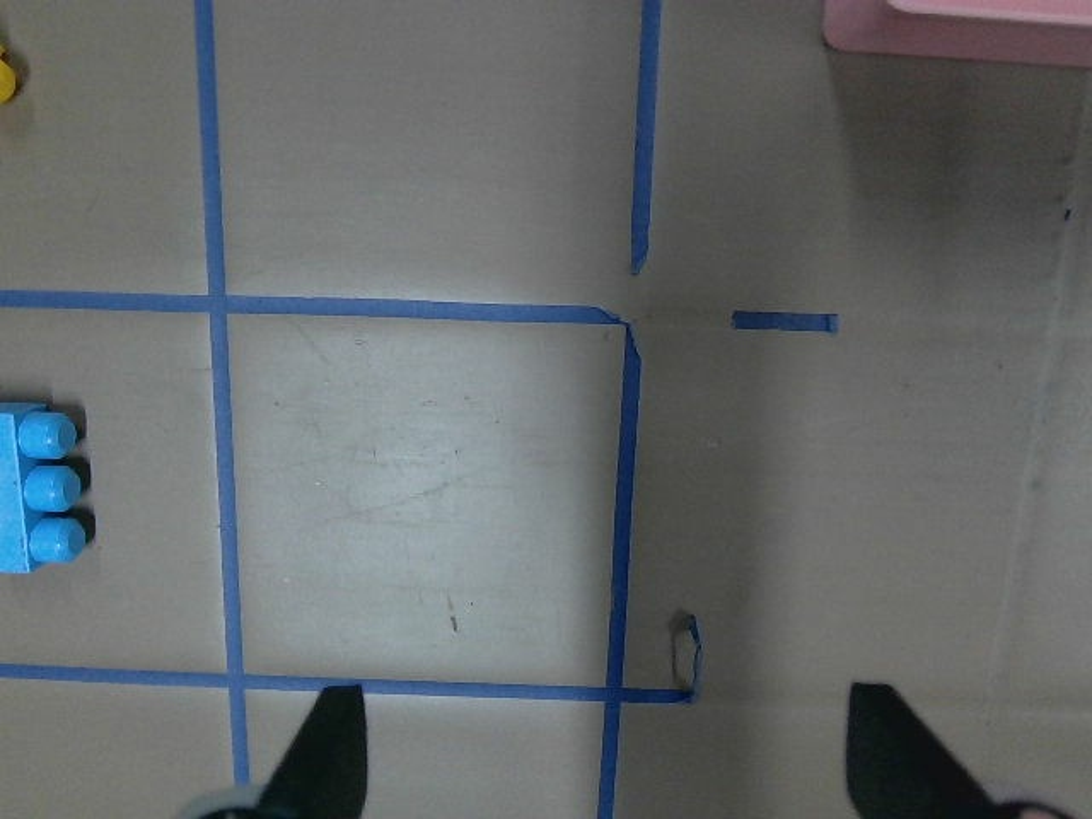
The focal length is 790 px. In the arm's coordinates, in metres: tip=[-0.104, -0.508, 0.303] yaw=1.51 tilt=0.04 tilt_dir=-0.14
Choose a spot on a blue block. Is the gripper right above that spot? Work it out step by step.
Blue block: pixel (40, 487)
Going straight down, the gripper lands at: (576, 426)
Error right in the picture ≈ -0.308 m
Error up in the picture ≈ -0.024 m
Picture right, in the arm's axes = (cos(yaw), sin(yaw)) = (cos(1.51), sin(1.51)) = (0.061, 0.998)
Picture up, in the arm's axes = (-sin(yaw), cos(yaw)) = (-0.998, 0.061)
Move = error right × picture right + error up × picture up = -0.308 × (0.061, 0.998) + (-0.024) × (-0.998, 0.061) = (0.005, -0.309) m
Target = tip + move = (-0.104, -0.508) + (0.005, -0.309) = (-0.099, -0.817) m
Distance to move = √(0.005² + (-0.309)²) = 0.309 m
Lined up (within 0.02 m)? 0.309 ≥ 0.02, so no
